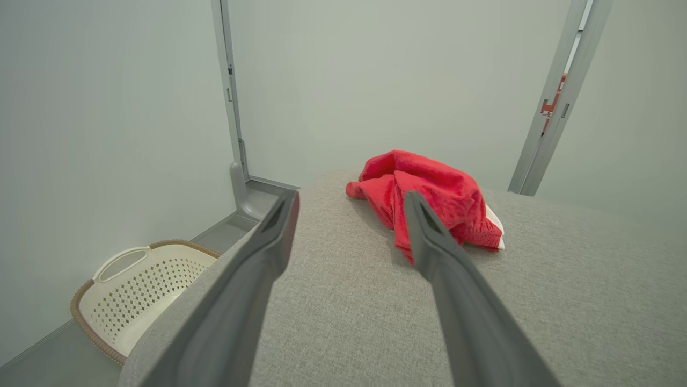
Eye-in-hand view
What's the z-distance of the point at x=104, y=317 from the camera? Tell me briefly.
Roughly 52.2 centimetres from the viewpoint.

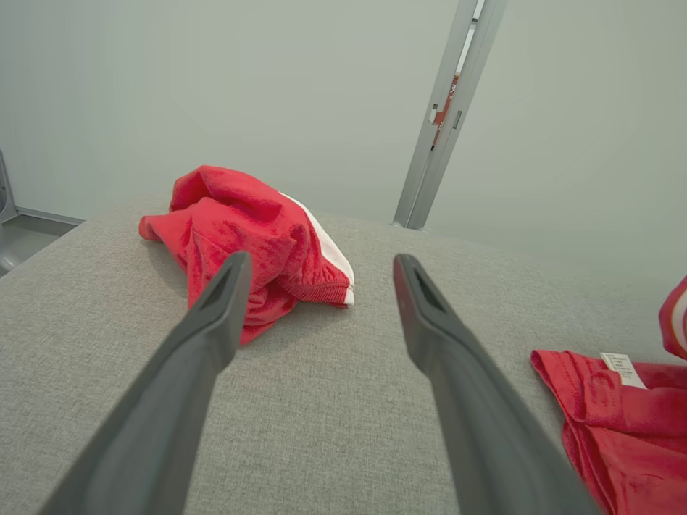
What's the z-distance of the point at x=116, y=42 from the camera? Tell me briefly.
Roughly 64.9 centimetres from the viewpoint.

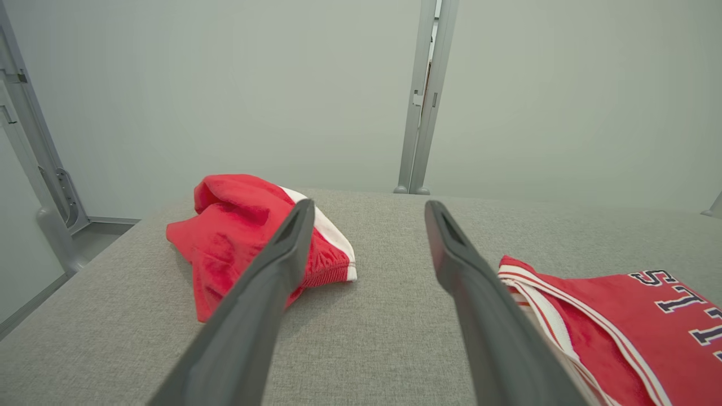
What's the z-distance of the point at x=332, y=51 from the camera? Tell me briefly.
Roughly 63.8 centimetres from the viewpoint.

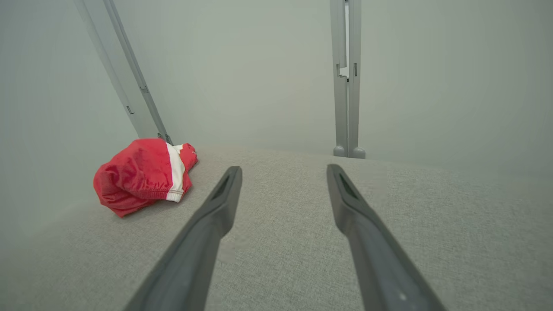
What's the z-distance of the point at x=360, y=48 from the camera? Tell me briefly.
Roughly 57.1 centimetres from the viewpoint.

